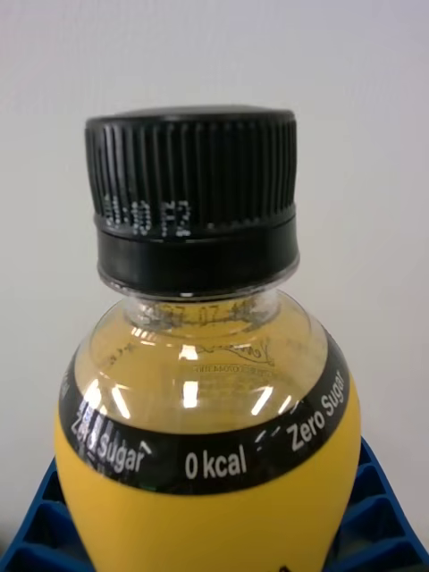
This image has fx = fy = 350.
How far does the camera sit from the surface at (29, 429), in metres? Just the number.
0.247
